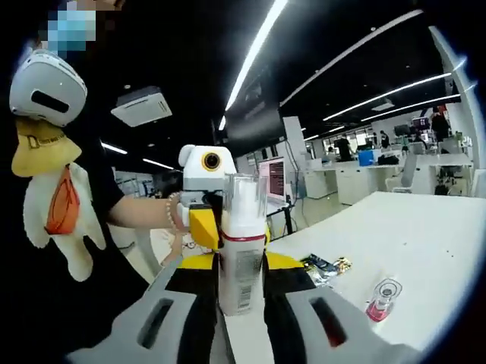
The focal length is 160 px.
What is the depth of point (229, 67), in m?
2.10
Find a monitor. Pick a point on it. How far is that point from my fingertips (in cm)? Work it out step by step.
Where the fingertips would meet: at (253, 248), depth ≈ 12.8 cm
Monitor: at (270, 168), depth ≈ 91.7 cm
Forward = object depth - fingertip depth = 91.7 - 12.8 = 78.9 cm
Right of the fingertips ≈ 16.3 cm
Down from the fingertips ≈ -13.6 cm
Distance = sqrt(forward^2 + right^2 + down^2) = sqrt(78.9^2 + 16.3^2 + (-13.6)^2) = 81.7 cm
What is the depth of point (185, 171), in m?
0.21
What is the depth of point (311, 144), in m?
5.18
